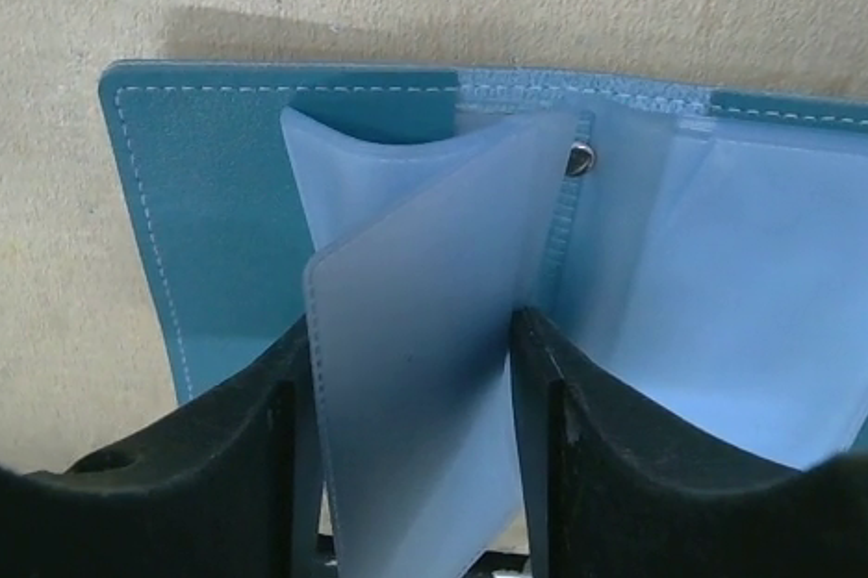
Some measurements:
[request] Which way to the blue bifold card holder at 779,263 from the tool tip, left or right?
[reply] Right
